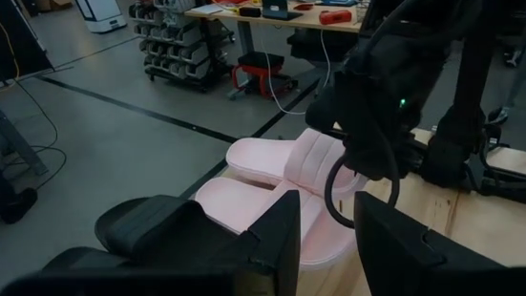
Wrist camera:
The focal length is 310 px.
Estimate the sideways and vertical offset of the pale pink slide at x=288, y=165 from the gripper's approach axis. Left: 28 mm, down: 120 mm.
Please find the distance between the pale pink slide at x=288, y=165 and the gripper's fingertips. Approximately 360 mm.
